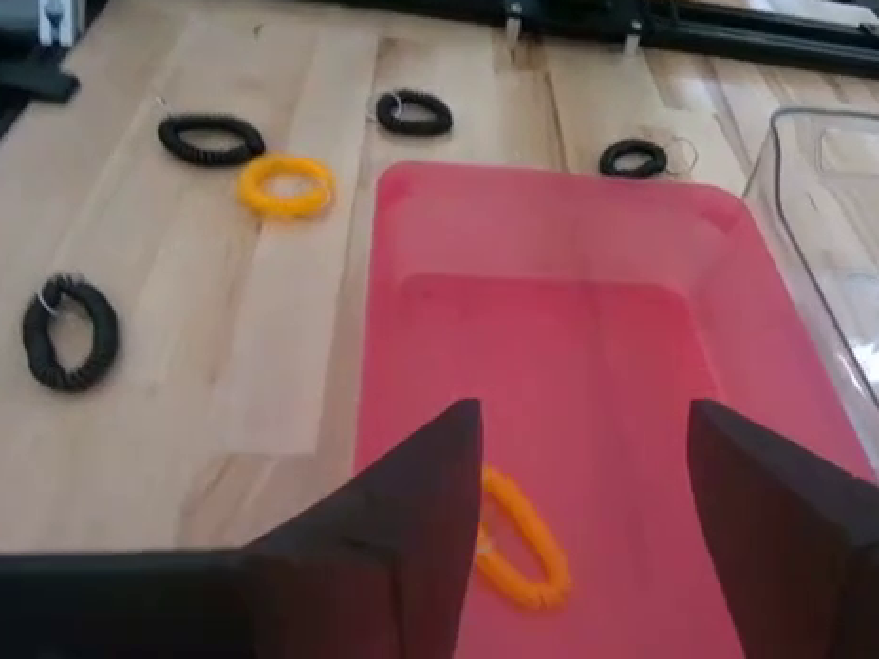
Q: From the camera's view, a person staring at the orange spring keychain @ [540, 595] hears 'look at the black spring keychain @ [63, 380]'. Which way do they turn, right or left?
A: Left
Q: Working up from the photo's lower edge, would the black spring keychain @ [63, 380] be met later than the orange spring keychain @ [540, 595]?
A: Yes
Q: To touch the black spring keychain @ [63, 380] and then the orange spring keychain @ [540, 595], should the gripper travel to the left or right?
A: Right
